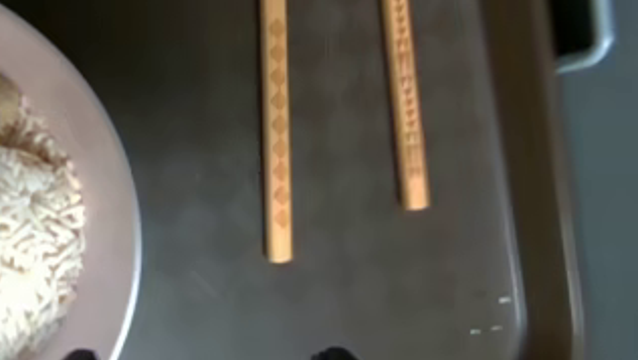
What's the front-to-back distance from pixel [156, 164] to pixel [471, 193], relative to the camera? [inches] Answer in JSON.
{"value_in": 1.8}

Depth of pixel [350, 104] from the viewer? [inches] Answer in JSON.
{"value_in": 8.3}

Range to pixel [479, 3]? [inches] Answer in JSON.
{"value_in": 8.9}

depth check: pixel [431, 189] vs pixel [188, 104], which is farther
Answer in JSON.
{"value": "pixel [431, 189]"}

